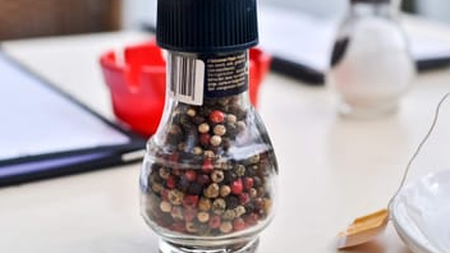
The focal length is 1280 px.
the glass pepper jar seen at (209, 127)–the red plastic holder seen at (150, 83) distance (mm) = 137
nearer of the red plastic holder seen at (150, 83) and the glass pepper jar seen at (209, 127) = glass pepper jar
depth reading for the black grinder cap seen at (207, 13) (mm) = 498
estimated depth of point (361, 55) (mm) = 707
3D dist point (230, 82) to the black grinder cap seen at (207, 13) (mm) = 32
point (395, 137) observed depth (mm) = 681
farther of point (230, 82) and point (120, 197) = point (120, 197)
